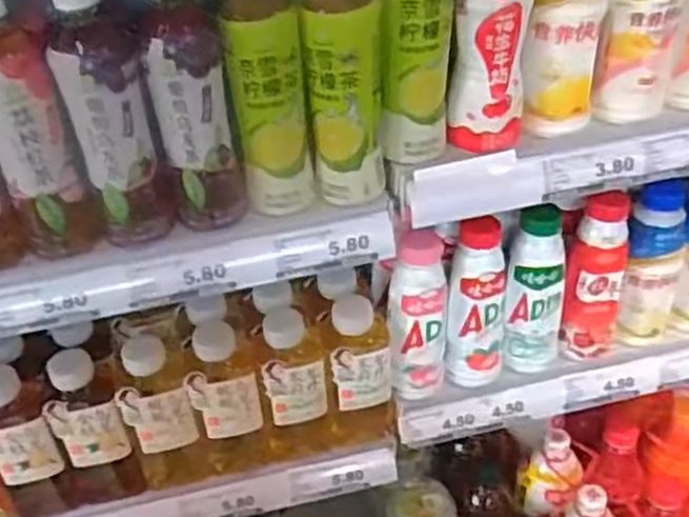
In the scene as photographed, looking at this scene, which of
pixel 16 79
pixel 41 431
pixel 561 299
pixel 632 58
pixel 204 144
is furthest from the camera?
pixel 561 299

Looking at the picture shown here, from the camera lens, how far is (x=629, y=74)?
2.142ft

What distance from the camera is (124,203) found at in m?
0.587

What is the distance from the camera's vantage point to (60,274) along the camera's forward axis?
1.964 ft

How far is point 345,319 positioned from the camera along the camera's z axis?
74.0cm

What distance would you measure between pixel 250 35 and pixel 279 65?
0.102 ft

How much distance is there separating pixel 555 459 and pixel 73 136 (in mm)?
694

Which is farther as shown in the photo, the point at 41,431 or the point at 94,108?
the point at 41,431

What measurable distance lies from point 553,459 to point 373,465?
25.2 centimetres

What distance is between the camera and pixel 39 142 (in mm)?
551

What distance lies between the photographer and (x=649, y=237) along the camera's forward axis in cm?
80.0

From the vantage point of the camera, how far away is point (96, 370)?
2.341 ft

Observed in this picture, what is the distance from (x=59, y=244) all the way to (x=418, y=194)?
0.969 feet

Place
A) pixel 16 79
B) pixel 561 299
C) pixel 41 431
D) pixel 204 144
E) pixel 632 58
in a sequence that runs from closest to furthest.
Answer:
pixel 16 79 → pixel 204 144 → pixel 632 58 → pixel 41 431 → pixel 561 299

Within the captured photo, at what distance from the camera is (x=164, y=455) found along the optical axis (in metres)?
0.811

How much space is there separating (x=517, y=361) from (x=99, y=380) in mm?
435

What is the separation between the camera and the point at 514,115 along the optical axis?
2.120 ft

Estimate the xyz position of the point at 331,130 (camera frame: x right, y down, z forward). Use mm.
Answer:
(-10, -101, 606)

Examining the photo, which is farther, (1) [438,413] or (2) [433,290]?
(1) [438,413]

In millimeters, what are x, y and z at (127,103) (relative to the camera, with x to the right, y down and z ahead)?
(-158, -112, 550)

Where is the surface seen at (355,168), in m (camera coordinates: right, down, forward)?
(0.008, -0.073, 0.628)

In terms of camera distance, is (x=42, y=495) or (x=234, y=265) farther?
(x=42, y=495)

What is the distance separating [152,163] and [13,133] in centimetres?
10.3
